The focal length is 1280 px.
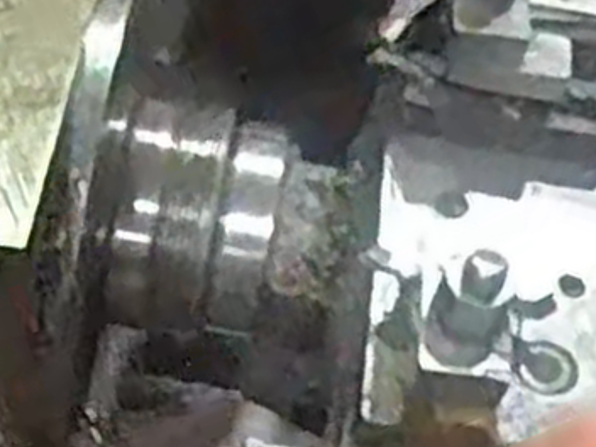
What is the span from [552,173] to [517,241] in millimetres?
36

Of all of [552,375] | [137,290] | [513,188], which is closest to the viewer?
[137,290]

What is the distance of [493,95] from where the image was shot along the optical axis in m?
0.470

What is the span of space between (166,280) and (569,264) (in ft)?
0.485

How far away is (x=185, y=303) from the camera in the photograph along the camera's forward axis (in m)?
0.387

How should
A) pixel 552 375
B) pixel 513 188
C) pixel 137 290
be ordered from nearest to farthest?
pixel 137 290 → pixel 552 375 → pixel 513 188

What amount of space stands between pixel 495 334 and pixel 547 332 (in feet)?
0.194

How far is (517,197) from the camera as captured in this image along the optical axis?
0.475m

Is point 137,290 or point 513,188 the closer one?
point 137,290

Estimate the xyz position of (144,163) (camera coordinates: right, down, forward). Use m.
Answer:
(-0.046, -0.018, 0.386)

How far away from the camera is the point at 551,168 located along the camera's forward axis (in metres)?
0.483

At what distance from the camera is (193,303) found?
38.8 cm

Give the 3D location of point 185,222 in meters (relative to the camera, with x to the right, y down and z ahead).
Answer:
(-0.034, 0.000, 0.385)

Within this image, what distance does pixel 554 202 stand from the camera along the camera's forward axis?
0.474m

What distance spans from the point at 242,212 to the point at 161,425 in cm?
36.1

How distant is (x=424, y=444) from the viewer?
0.398m

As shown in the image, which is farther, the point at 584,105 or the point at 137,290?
the point at 584,105

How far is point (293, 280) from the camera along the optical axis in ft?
1.674

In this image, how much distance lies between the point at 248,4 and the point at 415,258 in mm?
225

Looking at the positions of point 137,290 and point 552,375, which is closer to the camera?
point 137,290

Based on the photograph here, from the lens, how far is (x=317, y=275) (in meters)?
0.516

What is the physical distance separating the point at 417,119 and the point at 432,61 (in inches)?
0.80

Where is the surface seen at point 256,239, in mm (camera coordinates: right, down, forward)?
(-13, 5, 390)
